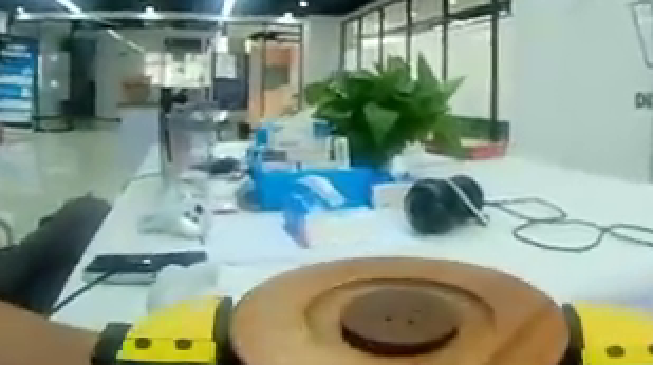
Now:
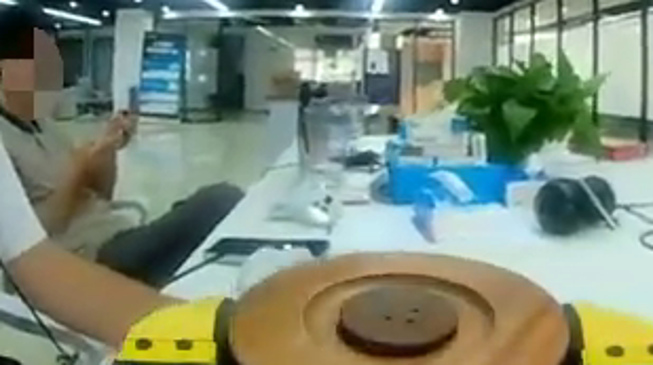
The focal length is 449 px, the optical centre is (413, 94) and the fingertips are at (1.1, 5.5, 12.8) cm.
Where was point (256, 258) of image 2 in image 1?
[169, 273]
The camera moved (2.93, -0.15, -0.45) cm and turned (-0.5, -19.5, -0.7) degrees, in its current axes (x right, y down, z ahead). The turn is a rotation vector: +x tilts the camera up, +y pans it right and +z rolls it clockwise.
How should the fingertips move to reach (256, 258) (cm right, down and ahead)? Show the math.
Same point in image 1: (169, 273)
Lens distortion: too large to triangulate
Depth by eye ≈ 22.8 cm
Right of the camera ≈ -8.8 cm
Down from the camera ≈ 9.2 cm
Offset = (right, down, depth) - fingertips = (-8.8, 9.2, 22.8) - (1.1, 5.5, 12.8) = (-9.9, 3.7, 10.0) cm
Between the fingers? no
